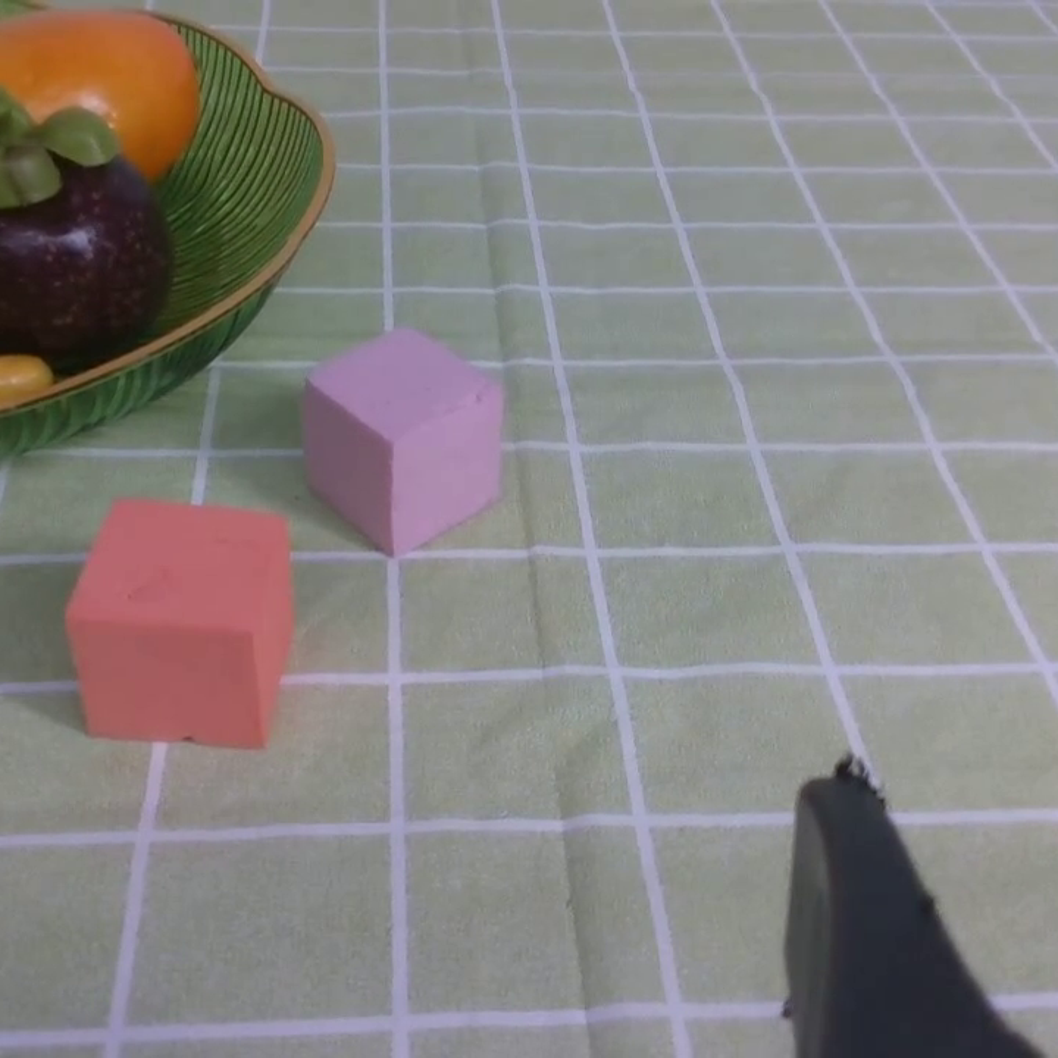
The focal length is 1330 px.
Looking at the coral cube @ (180, 620) and the plate @ (237, 221), the camera sits closer to the coral cube.
The physical width of the pink cube @ (403, 437) comes out to 0.055 m.
Along the camera's viewing axis, the pink cube @ (403, 437) is 0.302 m out.
